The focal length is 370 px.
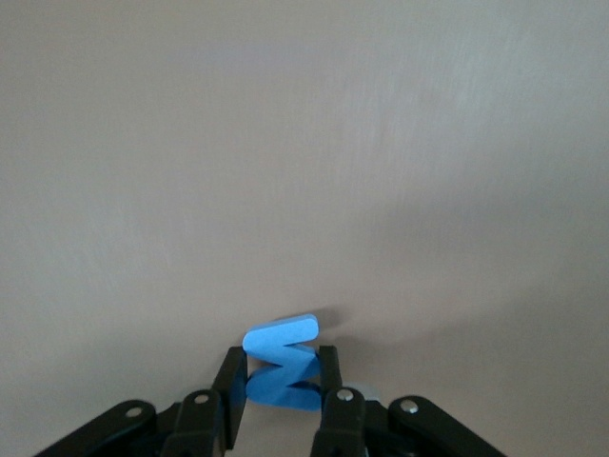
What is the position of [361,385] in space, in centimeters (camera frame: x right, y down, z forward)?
(2.5, 7.0, 16.6)

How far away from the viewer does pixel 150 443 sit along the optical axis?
0.104 meters

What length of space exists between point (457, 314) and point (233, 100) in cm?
14.3

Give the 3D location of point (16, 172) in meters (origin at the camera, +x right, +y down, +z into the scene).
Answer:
(-0.132, -0.026, 0.166)

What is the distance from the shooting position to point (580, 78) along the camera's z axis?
0.168 m

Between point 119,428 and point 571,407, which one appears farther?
point 571,407

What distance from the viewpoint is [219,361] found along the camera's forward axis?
168 millimetres

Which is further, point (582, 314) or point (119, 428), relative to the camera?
point (582, 314)

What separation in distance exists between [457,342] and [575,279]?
6.1 cm

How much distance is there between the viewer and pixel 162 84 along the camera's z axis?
167 mm

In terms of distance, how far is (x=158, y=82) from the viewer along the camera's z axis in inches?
6.58

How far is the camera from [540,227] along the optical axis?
168mm

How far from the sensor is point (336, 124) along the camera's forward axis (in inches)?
6.73

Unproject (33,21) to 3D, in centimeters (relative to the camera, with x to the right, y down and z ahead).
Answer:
(-12.4, -9.5, 16.6)

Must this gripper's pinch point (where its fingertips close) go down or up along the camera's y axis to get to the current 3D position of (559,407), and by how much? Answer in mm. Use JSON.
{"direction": "down", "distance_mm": 21}

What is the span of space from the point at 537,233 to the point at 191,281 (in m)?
0.160

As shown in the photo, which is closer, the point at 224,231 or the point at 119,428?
the point at 119,428

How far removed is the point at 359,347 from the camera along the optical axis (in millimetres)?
170

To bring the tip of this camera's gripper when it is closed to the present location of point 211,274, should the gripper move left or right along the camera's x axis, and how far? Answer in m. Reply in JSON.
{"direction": "left", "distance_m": 0.033}

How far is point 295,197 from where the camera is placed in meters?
0.172

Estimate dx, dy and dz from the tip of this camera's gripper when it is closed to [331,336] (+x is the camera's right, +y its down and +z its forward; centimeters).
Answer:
(2.2, -1.1, 0.6)

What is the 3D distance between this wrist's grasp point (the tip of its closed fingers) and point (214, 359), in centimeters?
3.2

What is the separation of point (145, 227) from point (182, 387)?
75 millimetres

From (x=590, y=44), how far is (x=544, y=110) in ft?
0.121

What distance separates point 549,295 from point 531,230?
0.031 metres
